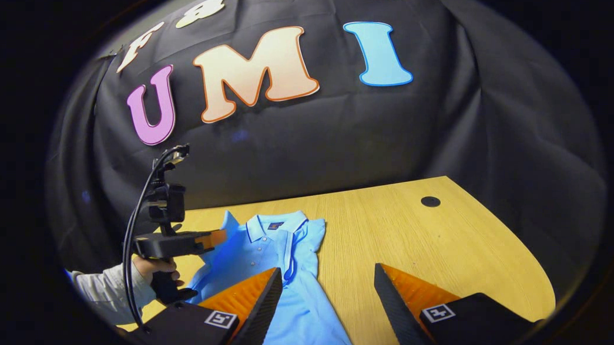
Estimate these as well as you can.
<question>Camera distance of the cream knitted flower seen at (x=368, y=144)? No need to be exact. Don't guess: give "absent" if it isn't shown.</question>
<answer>absent</answer>
<question>In this picture, how far from the camera is the surface at (x=337, y=277)? No need to be exact.</question>
<answer>28 cm.</answer>
<question>Find any shirt and give the pixel. Don't guess: give "absent" if it isn't shown.</question>
<answer>(x=302, y=325)</answer>
